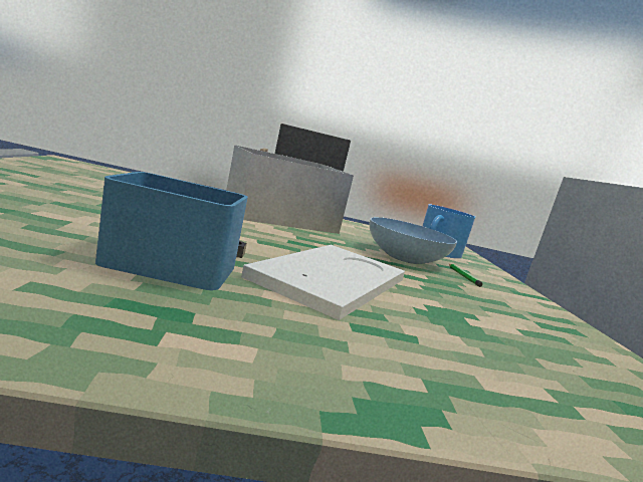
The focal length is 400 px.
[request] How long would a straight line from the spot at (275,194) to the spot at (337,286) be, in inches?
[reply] 11.4 in
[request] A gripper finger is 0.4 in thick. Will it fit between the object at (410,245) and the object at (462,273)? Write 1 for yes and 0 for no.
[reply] 1
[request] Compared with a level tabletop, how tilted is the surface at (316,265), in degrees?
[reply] 0°
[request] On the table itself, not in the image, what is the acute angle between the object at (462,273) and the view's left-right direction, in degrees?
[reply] 78°
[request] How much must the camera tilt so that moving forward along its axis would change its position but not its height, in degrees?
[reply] 13°
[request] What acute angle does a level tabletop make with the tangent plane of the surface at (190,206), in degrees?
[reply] 90°
